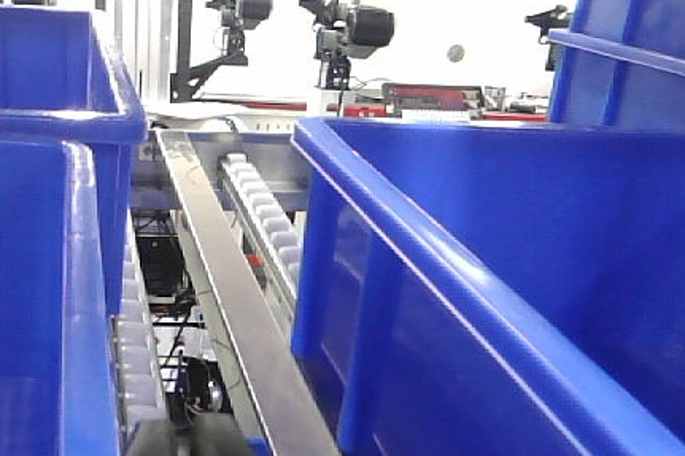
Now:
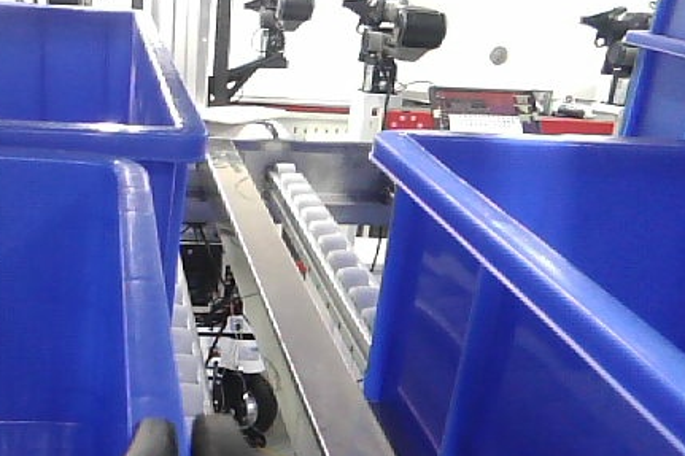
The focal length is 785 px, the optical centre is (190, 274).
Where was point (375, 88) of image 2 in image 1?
[330, 84]
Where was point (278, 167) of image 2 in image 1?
[230, 157]
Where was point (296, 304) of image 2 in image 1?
[236, 277]
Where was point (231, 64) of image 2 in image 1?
[193, 62]
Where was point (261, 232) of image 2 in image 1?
[209, 215]
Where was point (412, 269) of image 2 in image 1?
[327, 241]
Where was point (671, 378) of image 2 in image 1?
[487, 299]
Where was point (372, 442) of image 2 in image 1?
[294, 389]
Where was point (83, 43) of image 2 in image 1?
[42, 40]
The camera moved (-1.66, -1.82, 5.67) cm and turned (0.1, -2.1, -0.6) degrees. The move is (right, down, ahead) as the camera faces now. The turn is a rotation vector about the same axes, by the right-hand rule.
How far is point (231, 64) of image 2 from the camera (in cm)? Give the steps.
Match in image 1: (193, 62)
Lens distortion: small
Without the rotation = (193, 62) rotated by (-0.1, 2.1, 0.6) degrees = (224, 63)
Disparity in x = 224 - 231 = -7 px, too small to triangulate
Depth by eye ≈ 243.1 cm
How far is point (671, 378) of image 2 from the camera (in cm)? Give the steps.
Match in image 1: (487, 299)
Lens distortion: small
Without the rotation = (487, 299) rotated by (-0.1, 2.1, 0.6) degrees = (520, 304)
Disparity in x = 520 - 671 = -151 px
Pixels from centre = 520 - 190 = 330 px
Depth = (focal length × move right - pixels from centre × move ahead) / disparity = (785 × (-1.66) - 330 × 5.67) / (-151) = (-1303.1 - 1871.1) / (-151) = -3174.2 / (-151) = 21.0 cm
